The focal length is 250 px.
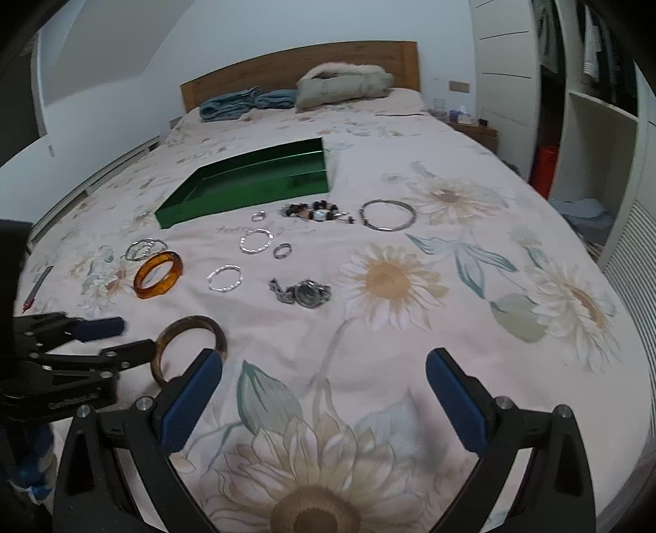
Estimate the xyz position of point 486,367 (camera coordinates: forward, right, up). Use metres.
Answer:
(0.135, 0.109, -0.061)

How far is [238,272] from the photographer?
24.6 cm

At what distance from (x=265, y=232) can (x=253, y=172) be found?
0.810ft

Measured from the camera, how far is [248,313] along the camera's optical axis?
0.204 m

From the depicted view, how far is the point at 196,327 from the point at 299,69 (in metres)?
1.865

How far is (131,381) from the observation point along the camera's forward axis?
0.524ft

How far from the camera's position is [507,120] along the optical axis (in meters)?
1.005

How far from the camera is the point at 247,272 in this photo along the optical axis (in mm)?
244

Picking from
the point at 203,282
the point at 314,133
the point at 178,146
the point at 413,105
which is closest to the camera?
the point at 203,282

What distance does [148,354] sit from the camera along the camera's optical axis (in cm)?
15.5

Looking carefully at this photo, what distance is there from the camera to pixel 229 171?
510mm

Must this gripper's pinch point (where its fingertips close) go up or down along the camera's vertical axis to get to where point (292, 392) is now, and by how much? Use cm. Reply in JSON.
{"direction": "down", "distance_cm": 3.9}

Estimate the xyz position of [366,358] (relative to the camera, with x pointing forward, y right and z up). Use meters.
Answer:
(0.159, 0.028, -0.055)

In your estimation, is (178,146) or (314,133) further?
(178,146)

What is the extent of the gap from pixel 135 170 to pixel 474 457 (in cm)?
157.7

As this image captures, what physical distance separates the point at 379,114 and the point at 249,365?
114.2cm

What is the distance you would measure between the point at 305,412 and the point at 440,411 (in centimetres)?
8.3

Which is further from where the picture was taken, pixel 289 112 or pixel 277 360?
pixel 289 112

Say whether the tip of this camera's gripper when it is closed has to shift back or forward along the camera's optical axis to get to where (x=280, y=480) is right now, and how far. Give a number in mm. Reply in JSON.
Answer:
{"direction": "back", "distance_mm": 22}

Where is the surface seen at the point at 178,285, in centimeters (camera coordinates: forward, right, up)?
(24.5, -16.2, -1.1)

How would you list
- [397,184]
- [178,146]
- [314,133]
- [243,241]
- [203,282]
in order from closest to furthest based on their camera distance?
[203,282] → [243,241] → [397,184] → [314,133] → [178,146]

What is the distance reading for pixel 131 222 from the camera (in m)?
0.416

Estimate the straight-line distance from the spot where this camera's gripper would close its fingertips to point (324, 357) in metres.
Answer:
0.040

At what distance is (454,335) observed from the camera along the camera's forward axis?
0.519 feet

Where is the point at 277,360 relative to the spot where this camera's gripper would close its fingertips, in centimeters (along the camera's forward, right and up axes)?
(3.8, -3.4, -2.3)

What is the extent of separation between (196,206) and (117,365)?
0.958ft

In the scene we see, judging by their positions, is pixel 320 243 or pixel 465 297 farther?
pixel 320 243
